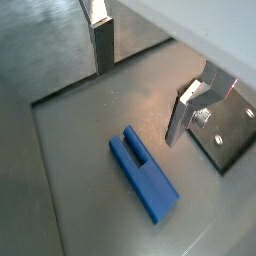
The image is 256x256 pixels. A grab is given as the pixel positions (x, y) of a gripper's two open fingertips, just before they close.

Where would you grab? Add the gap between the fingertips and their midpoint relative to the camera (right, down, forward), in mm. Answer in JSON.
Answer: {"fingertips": [[122, 188], [157, 155]], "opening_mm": 62, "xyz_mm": [21, 43, 211]}

